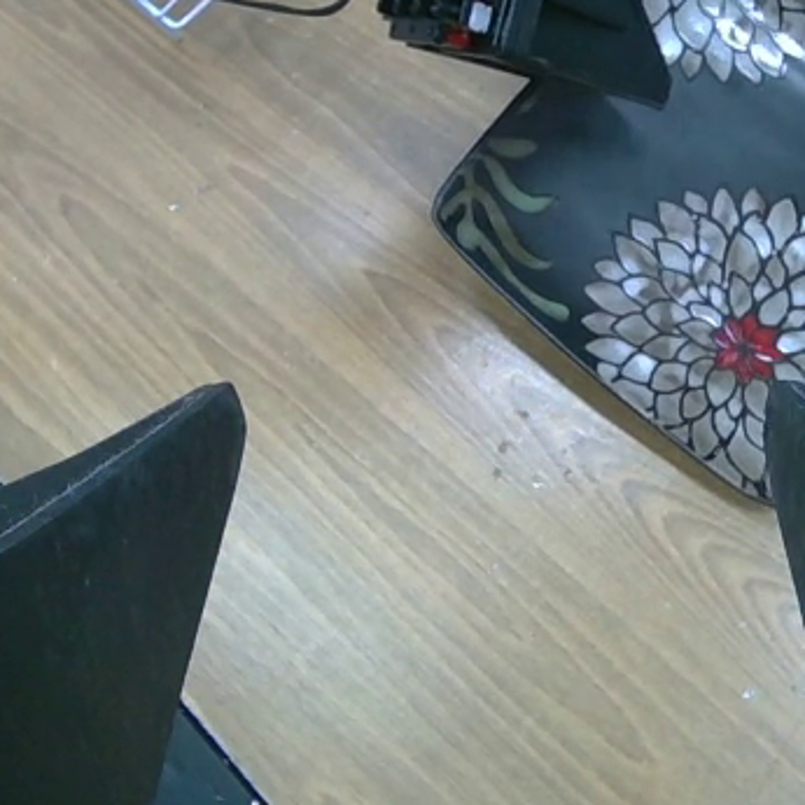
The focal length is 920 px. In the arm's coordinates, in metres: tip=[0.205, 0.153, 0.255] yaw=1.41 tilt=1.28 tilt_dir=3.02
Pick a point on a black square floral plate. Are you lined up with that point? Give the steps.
Black square floral plate: pixel (733, 241)
Spot straight below the gripper: (601, 564)
Offset right in the image ≈ 0.064 m
Offset up in the image ≈ 0.132 m
Image right, in the arm's axes = (cos(yaw), sin(yaw)) = (cos(1.41), sin(1.41)) = (0.160, 0.987)
Image up, in the arm's axes = (-sin(yaw), cos(yaw)) = (-0.987, 0.160)
Move = offset right × image right + offset up × image up = 0.064 × (0.160, 0.987) + 0.132 × (-0.987, 0.160) = (-0.120, 0.084) m
Goal = tip + move = (0.205, 0.153) + (-0.120, 0.084) = (0.085, 0.237) m
Length of the move = √((-0.120)² + 0.084²) = 0.146 m
Lined up (within 0.02 m)? 0.146 ≥ 0.02, so no
